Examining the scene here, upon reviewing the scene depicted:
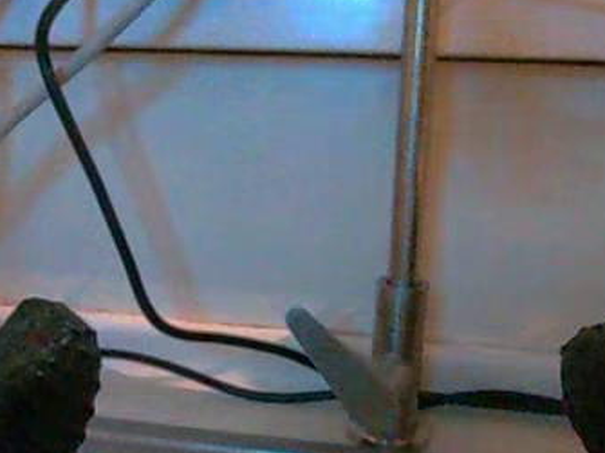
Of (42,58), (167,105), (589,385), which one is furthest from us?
(167,105)

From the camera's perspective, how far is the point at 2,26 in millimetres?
411

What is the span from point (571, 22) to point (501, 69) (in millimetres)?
40

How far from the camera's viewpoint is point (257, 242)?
0.43 m

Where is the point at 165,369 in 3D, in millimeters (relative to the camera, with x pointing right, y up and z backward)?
(-86, -90, -444)

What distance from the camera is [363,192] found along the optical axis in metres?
0.41

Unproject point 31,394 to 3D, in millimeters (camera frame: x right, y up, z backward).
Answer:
(-29, -18, -76)

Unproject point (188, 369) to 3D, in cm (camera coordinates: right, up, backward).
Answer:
(-7.0, -8.9, -44.1)

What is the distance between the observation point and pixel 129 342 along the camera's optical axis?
0.45 meters

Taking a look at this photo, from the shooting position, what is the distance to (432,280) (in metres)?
0.43

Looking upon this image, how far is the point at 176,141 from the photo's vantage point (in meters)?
0.42

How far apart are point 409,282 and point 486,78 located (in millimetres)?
116

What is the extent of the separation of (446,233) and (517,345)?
8.2cm

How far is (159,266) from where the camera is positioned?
442mm

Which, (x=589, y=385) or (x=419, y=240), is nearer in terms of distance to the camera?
(x=589, y=385)

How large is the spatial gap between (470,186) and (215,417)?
19.5 centimetres

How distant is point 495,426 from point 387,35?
0.747 ft

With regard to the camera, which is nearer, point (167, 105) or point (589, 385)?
point (589, 385)

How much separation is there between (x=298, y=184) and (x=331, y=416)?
0.444 feet

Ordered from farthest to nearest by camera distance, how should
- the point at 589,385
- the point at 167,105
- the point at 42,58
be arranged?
the point at 167,105
the point at 42,58
the point at 589,385

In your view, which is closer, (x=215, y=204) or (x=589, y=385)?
(x=589, y=385)

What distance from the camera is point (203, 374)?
43.9 centimetres

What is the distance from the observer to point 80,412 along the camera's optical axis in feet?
0.29
